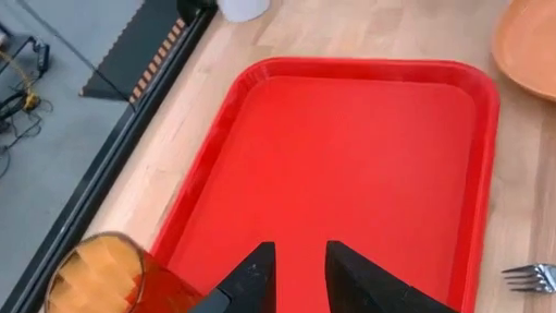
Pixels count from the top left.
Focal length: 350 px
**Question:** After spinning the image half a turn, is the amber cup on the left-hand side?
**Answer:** No.

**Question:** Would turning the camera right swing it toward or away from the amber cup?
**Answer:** Away from.

